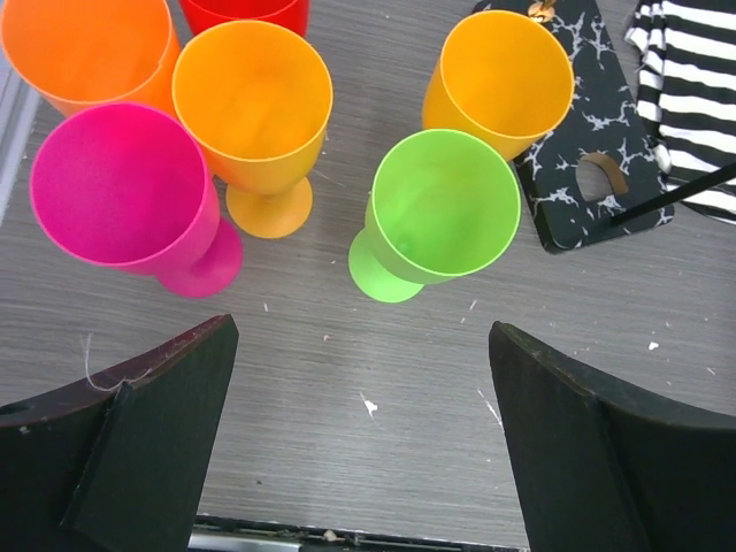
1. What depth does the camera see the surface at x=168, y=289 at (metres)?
0.371 metres.
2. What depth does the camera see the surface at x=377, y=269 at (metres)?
0.398 metres.
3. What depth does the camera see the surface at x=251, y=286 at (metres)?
0.382 metres.
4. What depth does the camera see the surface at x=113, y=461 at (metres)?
0.078 metres.
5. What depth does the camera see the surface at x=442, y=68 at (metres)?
0.258 metres.
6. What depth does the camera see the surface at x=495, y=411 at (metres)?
0.395 metres.
